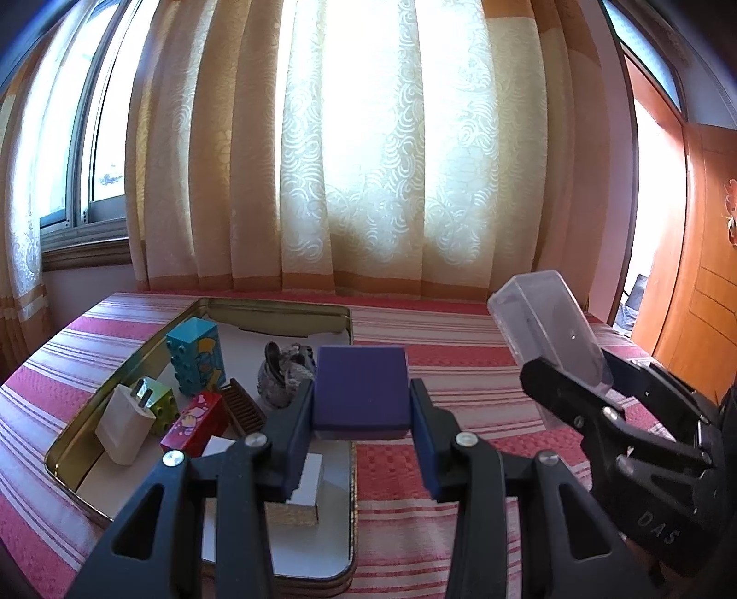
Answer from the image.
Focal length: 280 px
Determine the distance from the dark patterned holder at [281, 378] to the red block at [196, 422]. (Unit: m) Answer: 0.069 metres
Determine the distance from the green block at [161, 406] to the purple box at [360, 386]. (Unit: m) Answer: 0.166 metres
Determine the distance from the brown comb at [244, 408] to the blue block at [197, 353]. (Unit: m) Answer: 0.059 metres
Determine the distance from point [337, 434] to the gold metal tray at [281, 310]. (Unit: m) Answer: 0.251 metres
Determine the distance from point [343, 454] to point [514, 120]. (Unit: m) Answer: 0.618 metres
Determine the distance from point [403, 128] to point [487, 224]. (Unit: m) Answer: 0.227 metres
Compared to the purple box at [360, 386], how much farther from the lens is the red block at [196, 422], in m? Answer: 0.047 metres
